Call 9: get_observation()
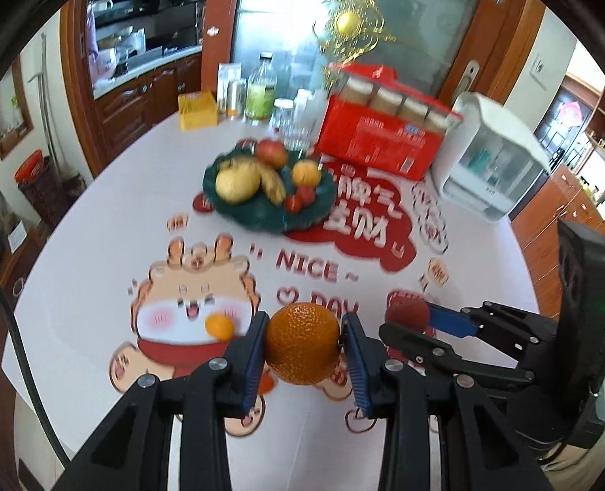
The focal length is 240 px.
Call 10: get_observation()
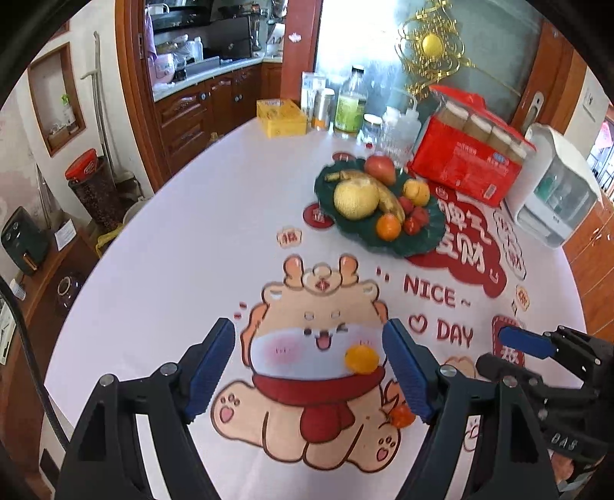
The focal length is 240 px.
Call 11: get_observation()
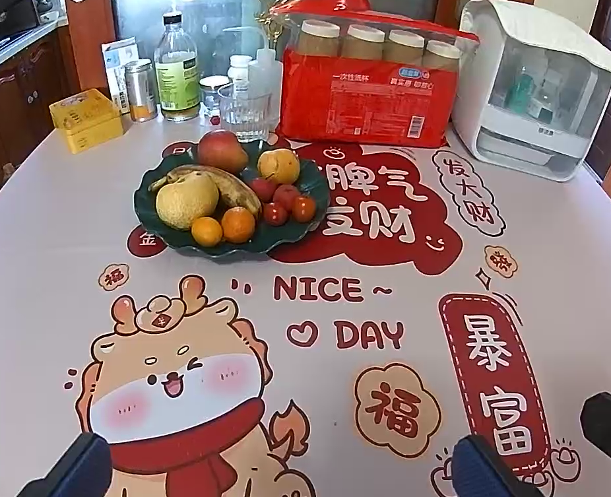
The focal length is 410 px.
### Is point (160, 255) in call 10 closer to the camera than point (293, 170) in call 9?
yes

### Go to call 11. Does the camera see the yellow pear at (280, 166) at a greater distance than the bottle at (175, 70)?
no

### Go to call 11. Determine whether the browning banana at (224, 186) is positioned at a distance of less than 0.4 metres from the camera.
no

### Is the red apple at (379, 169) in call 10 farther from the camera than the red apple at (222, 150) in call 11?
no

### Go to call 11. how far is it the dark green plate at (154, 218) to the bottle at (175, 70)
0.320 metres

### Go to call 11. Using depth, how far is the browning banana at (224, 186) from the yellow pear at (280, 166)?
0.075 metres

